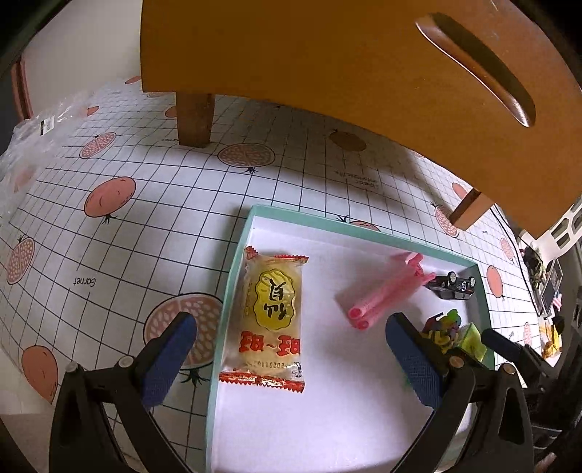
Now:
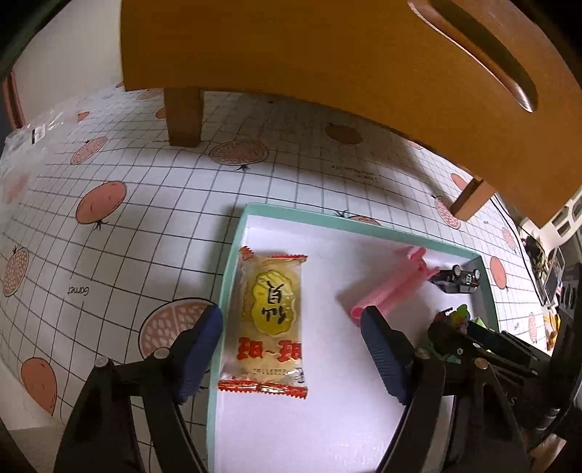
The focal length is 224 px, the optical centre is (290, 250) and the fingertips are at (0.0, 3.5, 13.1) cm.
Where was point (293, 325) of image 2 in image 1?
[293, 322]
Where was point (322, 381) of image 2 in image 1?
[319, 376]
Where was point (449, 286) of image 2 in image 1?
[444, 292]
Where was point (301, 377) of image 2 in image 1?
[298, 372]
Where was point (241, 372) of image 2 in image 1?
[242, 364]
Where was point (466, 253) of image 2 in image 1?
[463, 261]
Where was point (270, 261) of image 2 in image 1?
[273, 260]
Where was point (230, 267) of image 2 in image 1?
[235, 266]
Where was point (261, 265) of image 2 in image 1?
[265, 264]
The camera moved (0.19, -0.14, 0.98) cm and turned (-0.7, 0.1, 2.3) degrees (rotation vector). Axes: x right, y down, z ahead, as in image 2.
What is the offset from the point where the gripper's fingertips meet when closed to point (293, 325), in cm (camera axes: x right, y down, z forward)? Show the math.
In image 1: (293, 322)
Lens distortion: small
With the camera's turn undone = (293, 322) rotated by (0.7, -0.1, -2.3) degrees = (295, 319)
Shift in y = 319 - 325 = -6 px, too small to triangulate
Depth by eye ≈ 13.8 cm
Right of the camera ≈ 0.2 cm
Down from the camera ≈ 4.8 cm
Offset = (right, down, depth) - fingertips = (0.2, 4.8, 13.8) - (0.0, 3.5, 13.1) = (0.2, 1.3, 0.7) cm
Between the fingers? maybe
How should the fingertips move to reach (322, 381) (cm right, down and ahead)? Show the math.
In image 1: (319, 376)
Lens distortion: noticeable, but triangulation still works here
With the camera's turn undone = (319, 376) rotated by (0.7, -0.1, -2.3) degrees = (323, 371)
Shift in y = 371 - 381 = -10 px
Pixels from centre = 371 - 250 = 121 px
Depth = (focal length × move down - pixels from centre × move ahead) / shift = (224 × (-0.14) - 121 × 0.98) / (-10) = (-31.36 - 118.58) / (-10) = -149.94 / (-10) = 15.0 cm
Right of the camera ≈ 2.5 cm
Down from the camera ≈ 10.0 cm
Offset = (right, down, depth) - fingertips = (2.5, 10.0, 15.0) - (0.0, 3.5, 13.1) = (2.5, 6.5, 1.9) cm
Between the fingers? no
